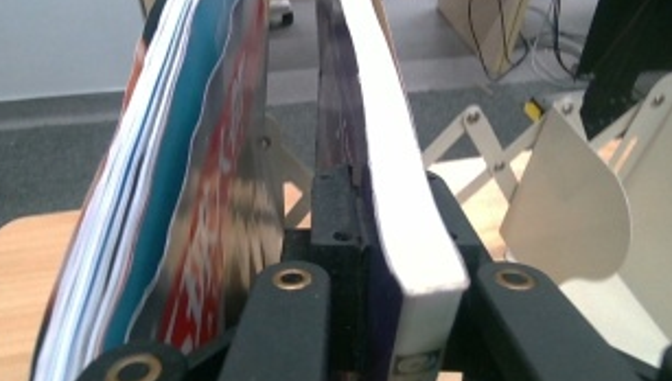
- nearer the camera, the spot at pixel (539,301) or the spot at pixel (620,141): the spot at pixel (539,301)
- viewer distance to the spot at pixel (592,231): 12 inches
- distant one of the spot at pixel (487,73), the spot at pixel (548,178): the spot at pixel (487,73)
